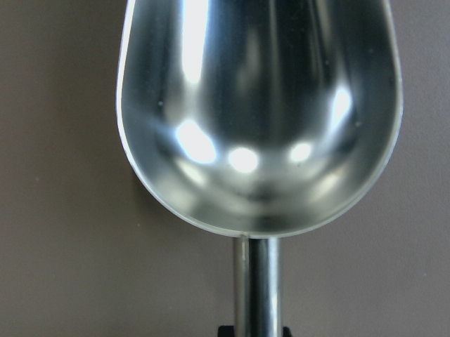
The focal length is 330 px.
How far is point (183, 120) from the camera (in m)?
0.13
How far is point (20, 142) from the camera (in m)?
0.16
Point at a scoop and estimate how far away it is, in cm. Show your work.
Pixel: (260, 107)
Edges: (133, 168), (382, 168)
Size in the image = 382 - 133 = 249 px
Real size ≈ 9.0 cm
Depth = focal length · real size / size in the image = 330 · 9.0 / 249 = 11.9 cm
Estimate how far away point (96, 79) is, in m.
0.15
